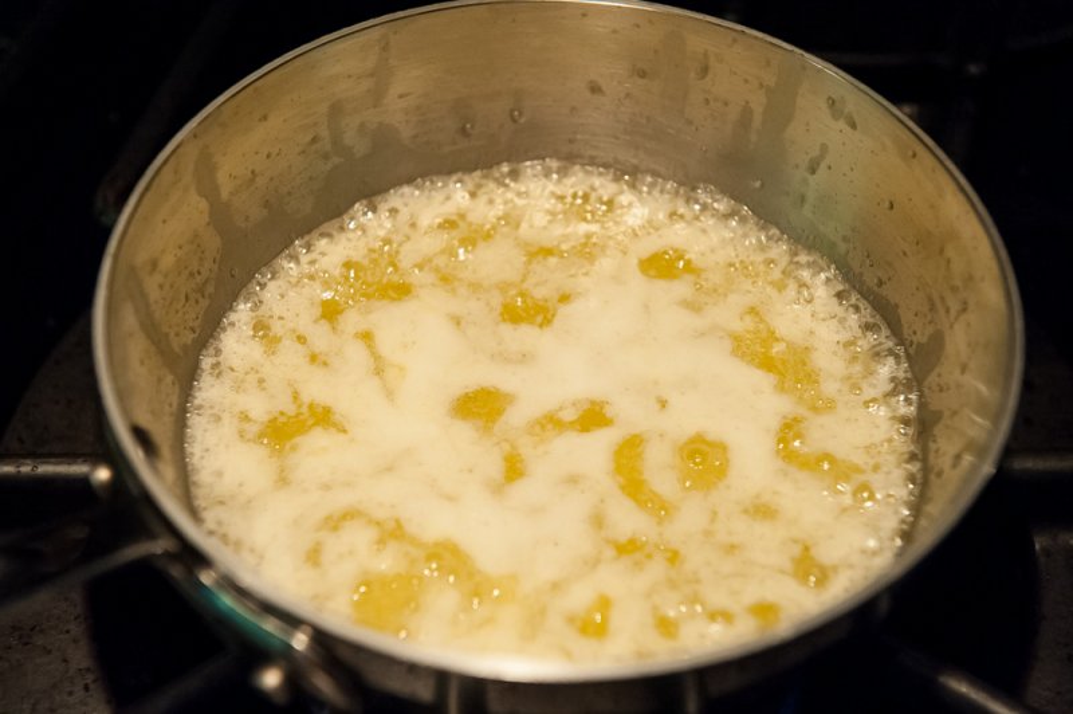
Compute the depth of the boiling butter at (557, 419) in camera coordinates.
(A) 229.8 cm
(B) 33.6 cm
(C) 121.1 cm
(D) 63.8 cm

B

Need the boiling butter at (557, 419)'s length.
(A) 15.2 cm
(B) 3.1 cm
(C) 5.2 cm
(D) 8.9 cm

A

